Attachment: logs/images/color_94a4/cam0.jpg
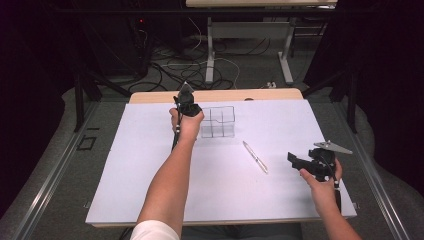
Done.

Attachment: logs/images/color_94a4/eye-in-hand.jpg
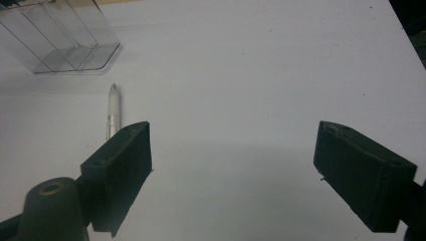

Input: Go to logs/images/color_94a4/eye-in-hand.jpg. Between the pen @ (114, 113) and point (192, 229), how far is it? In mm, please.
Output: 137 mm.
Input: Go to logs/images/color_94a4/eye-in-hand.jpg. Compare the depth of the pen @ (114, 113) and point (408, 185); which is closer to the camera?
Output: Point (408, 185).
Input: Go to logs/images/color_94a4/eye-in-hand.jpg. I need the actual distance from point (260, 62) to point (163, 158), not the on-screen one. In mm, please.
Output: 144 mm.
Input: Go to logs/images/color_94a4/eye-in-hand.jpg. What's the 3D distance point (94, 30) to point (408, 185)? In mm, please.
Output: 315 mm.
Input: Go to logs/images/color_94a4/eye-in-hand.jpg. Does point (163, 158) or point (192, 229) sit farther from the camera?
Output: Point (163, 158).
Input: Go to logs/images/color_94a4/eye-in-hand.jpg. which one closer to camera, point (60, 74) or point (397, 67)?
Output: Point (397, 67).
